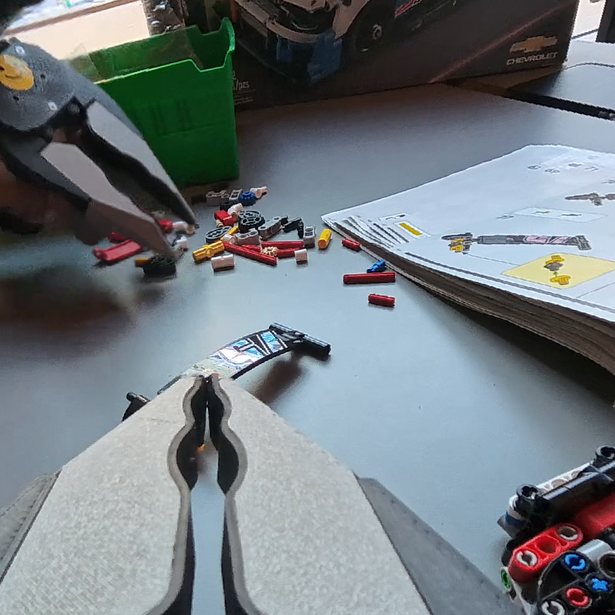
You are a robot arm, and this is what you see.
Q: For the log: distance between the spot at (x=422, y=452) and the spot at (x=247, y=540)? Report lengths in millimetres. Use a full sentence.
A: A straight line from the spot at (x=422, y=452) to the spot at (x=247, y=540) would be 165 millimeters long.
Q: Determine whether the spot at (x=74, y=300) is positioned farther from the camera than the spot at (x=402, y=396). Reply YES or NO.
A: YES
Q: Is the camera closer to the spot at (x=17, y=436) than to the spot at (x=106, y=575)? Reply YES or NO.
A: NO
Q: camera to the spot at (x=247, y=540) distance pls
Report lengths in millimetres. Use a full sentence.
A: The camera is separated from the spot at (x=247, y=540) by 76 millimeters.
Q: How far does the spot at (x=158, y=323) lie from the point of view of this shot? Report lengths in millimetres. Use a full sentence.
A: In this image, the depth of the spot at (x=158, y=323) is roughly 336 millimeters.
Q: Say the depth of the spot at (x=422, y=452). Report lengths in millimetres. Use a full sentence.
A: In camera coordinates, the spot at (x=422, y=452) has a depth of 228 millimeters.
